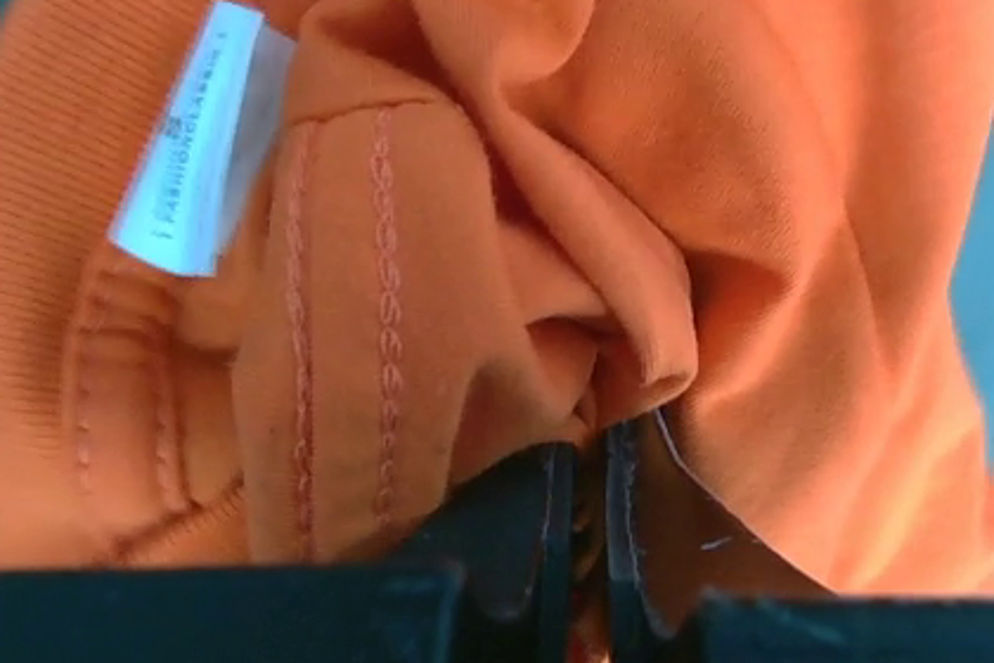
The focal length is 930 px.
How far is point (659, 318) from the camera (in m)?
0.114
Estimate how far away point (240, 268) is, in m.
0.111
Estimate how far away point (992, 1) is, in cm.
12.7
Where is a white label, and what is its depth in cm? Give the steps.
Position in the image: (181, 214)
Endpoints: (156, 266), (264, 24)
Size in the image = √((264 - 156)² + (266 - 24)²) = 265 px
Real size ≈ 3.0 cm
Distance = focal length × real size / size in the image = 930 × 3.0 / 265 = 10.5 cm
